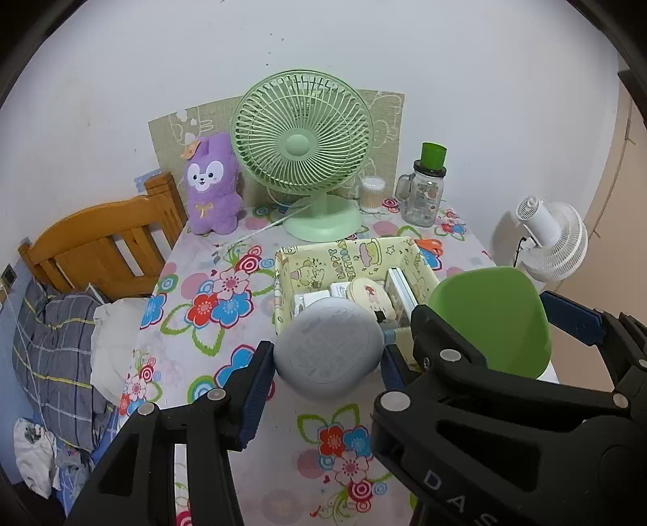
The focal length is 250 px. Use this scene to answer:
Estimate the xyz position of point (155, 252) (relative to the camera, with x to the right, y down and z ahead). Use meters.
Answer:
(-0.513, -0.093, 0.618)

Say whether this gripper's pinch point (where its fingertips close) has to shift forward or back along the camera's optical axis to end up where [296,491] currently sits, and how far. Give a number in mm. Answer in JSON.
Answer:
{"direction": "forward", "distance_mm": 73}

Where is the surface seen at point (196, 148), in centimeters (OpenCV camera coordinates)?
(-28.0, -28.9, 42.6)

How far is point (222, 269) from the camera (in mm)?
440

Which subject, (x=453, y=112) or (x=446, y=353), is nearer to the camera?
(x=446, y=353)

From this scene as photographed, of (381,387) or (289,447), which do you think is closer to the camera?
(289,447)

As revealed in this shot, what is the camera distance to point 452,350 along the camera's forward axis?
73 millimetres

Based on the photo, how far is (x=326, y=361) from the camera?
0.102 m

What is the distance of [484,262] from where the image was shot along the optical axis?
0.448 metres

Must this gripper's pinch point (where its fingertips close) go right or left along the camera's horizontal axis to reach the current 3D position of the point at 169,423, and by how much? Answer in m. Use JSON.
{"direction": "left", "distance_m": 0.051}

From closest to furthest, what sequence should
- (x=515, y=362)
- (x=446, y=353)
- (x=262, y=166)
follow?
1. (x=446, y=353)
2. (x=515, y=362)
3. (x=262, y=166)

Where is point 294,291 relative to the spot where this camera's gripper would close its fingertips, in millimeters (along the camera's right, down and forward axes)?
(-48, -22, 243)

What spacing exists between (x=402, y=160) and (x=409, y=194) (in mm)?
125

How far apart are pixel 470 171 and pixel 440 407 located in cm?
73.5

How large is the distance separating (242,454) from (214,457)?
0.253m

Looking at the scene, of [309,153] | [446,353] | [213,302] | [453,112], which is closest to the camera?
[446,353]

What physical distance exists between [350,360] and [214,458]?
68 millimetres

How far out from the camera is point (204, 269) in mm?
440

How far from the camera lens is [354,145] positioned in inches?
12.57

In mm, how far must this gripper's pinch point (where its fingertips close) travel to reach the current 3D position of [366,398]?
193

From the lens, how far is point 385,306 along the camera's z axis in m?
0.344

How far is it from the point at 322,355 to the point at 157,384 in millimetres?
324

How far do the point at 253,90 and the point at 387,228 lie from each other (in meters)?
0.382

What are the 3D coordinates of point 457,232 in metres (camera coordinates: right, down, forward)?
(0.306, -0.117, 0.516)

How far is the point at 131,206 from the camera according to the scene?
0.480 m

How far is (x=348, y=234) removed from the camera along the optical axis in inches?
19.54
